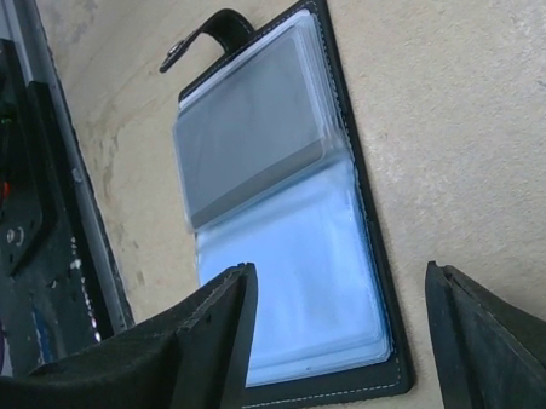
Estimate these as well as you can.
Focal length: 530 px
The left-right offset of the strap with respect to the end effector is 5.4 centimeters left.
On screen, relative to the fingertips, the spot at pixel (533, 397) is lower.
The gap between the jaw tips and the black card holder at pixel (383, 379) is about 5.7 centimeters.
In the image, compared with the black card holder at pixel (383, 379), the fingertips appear higher.
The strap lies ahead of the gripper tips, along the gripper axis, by 13.0 centimeters.
